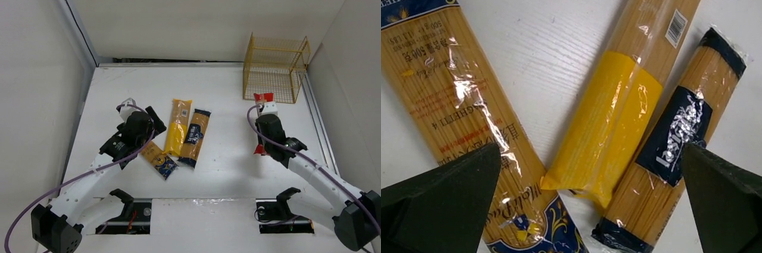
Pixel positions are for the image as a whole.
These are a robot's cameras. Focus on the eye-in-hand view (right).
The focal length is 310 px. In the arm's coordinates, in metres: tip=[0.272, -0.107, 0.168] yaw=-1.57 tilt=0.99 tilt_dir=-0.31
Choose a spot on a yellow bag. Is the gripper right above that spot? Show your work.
Yellow bag: pixel (622, 100)
Where the gripper would land: (528, 139)
Error right in the picture ≈ 0.091 m
Error up in the picture ≈ 0.037 m
Picture right, in the arm's axes = (cos(yaw), sin(yaw)) = (cos(-1.57), sin(-1.57)) = (0.001, -1.000)
Picture up, in the arm's axes = (-sin(yaw), cos(yaw)) = (1.000, 0.001)
Move = error right * picture right + error up * picture up = 0.091 * (0.001, -1.000) + 0.037 * (1.000, 0.001) = (0.037, -0.091) m
Target = tip + move = (0.272, -0.107) + (0.037, -0.091) = (0.309, -0.198) m
Distance to move = sqrt(0.037^2 + (-0.091)^2) = 0.098 m
Lined up (within 0.02 m)? 0.098 >= 0.02, so no
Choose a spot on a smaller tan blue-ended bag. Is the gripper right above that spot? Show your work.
Smaller tan blue-ended bag: pixel (644, 195)
Where the gripper would land: (528, 139)
Error right in the picture ≈ 0.116 m
Error up in the picture ≈ -0.062 m
Picture right, in the arm's axes = (cos(yaw), sin(yaw)) = (cos(-1.57), sin(-1.57)) = (0.001, -1.000)
Picture up, in the arm's axes = (-sin(yaw), cos(yaw)) = (1.000, 0.001)
Move = error right * picture right + error up * picture up = 0.116 * (0.001, -1.000) + (-0.062) * (1.000, 0.001) = (-0.062, -0.116) m
Target = tip + move = (0.272, -0.107) + (-0.062, -0.116) = (0.210, -0.223) m
Distance to move = sqrt((-0.062)^2 + (-0.116)^2) = 0.132 m
Lined up (within 0.02 m)? 0.132 >= 0.02, so no
